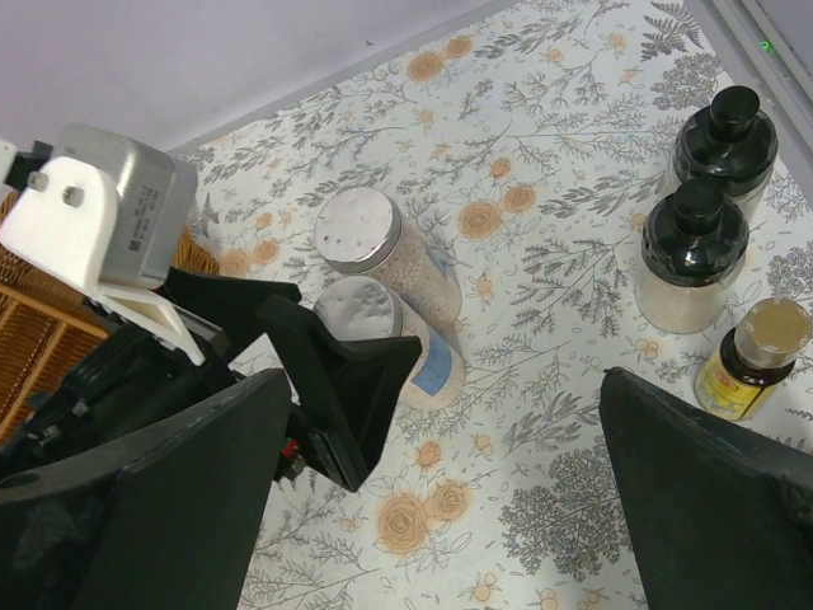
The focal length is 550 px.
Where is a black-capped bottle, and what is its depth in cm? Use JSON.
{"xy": [695, 234], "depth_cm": 30.9}
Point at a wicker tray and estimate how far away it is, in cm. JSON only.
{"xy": [10, 329], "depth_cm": 56.2}
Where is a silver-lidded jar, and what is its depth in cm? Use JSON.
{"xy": [370, 244], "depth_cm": 33.9}
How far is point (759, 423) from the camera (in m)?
0.375
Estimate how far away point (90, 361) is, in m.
0.196
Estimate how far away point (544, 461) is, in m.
0.410
